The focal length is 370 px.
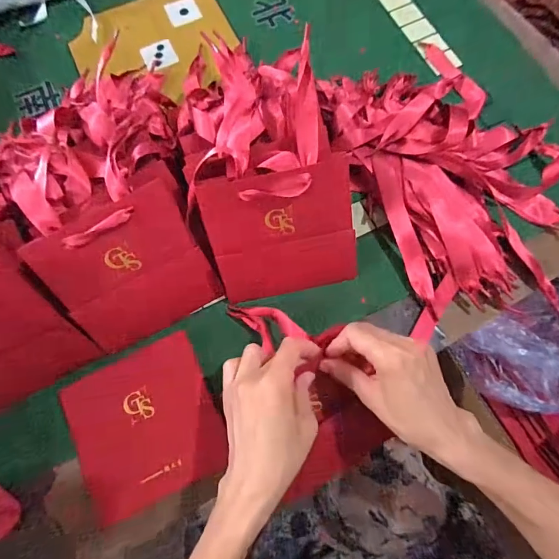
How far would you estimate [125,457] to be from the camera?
1.176 ft

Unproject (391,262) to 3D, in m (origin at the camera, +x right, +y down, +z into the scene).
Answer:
(0.125, -0.019, 0.412)

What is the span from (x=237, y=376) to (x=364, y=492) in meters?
0.24

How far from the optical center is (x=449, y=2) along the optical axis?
0.53 m

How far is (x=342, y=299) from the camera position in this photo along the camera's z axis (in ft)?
1.42

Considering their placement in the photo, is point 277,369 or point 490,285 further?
point 490,285

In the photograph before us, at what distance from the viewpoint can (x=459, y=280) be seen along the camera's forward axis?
0.38 meters

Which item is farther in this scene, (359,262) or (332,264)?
(359,262)

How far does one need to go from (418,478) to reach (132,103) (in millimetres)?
537

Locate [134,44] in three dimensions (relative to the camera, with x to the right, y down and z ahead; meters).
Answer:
(-0.197, -0.320, 0.502)

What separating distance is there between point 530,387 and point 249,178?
0.56 metres

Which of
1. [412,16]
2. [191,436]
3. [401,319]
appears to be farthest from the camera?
[412,16]

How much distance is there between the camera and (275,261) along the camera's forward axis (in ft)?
1.25

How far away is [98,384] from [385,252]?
0.33 m

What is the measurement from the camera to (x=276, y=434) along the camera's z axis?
0.917ft

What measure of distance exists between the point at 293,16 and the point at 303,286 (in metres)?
0.39

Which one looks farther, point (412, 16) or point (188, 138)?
point (412, 16)

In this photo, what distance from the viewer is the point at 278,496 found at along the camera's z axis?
0.27 m

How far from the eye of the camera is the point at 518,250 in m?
0.40

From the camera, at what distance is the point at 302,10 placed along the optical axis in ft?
1.71

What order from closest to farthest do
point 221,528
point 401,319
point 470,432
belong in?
point 221,528
point 470,432
point 401,319

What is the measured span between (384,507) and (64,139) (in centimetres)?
52.2

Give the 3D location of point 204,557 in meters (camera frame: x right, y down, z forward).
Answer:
(-0.054, 0.201, 0.266)
